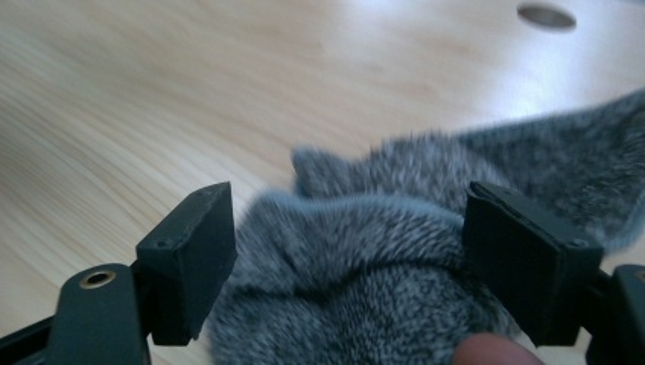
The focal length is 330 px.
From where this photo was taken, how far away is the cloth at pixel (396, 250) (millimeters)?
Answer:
100
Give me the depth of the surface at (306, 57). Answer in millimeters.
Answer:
239
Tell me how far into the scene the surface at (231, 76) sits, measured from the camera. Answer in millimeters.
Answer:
222
